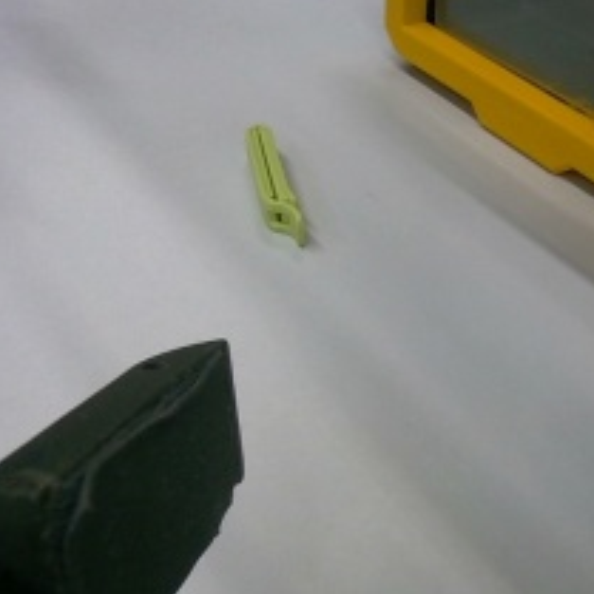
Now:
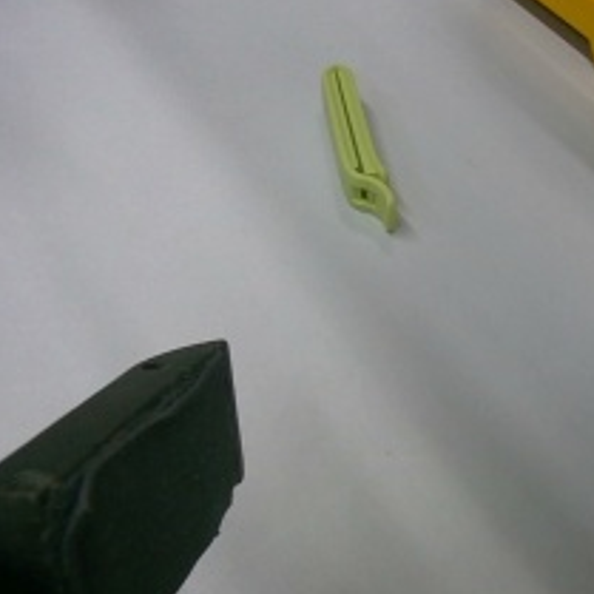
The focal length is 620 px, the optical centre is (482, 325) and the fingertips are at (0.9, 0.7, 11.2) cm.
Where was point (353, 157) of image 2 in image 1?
[269, 189]
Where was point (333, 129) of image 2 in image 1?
[254, 171]
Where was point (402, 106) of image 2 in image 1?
[314, 155]
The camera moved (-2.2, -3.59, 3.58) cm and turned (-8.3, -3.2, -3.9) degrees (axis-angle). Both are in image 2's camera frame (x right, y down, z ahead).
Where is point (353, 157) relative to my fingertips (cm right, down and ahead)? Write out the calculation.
Same point in image 1: (269, 189)
Lens distortion: small
Without the rotation = (269, 189) rotated by (8.3, 3.2, 3.9) degrees = (311, 81)
Disparity in y = 81 - 157 = -76 px
Pixels from centre = 81 - 325 = -244 px
Depth = (focal length × move down - pixels from centre × move ahead) / disparity = (620 × (-3.59) - (-244) × 3.58) / (-76) = (-2225.8 - (-873.52)) / (-76) = -1352.28 / (-76) = 17.8 cm
Right of the camera = (x - centre x) × depth / focal length = (353 - 482) × 17.8 / 620 = -3.7 cm
Down from the camera = (y - centre y) × depth / focal length = (157 - 325) × 17.8 / 620 = -4.8 cm
From the fingertips = (right, down, depth) - fingertips = (-3.7, -4.8, 17.8) - (0.9, 0.7, 11.2) = (-4.6, -5.5, 6.6) cm
Between the fingers? no
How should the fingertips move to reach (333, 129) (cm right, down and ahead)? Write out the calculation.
Same point in image 1: (254, 171)
Lens distortion: small
Without the rotation = (254, 171) rotated by (8.3, 3.2, 3.9) degrees = (297, 61)
Disparity in y = 61 - 129 = -68 px
Pixels from centre = 61 - 325 = -264 px
Depth = (focal length × move down - pixels from centre × move ahead) / disparity = (620 × (-3.59) - (-264) × 3.58) / (-68) = (-2225.8 - (-945.12)) / (-68) = -1280.68 / (-68) = 18.8 cm
Right of the camera = (x - centre x) × depth / focal length = (333 - 482) × 18.8 / 620 = -4.5 cm
Down from the camera = (y - centre y) × depth / focal length = (129 - 325) × 18.8 / 620 = -5.9 cm
From the fingertips = (right, down, depth) - fingertips = (-4.5, -5.9, 18.8) - (0.9, 0.7, 11.2) = (-5.4, -6.6, 7.6) cm
Between the fingers? no
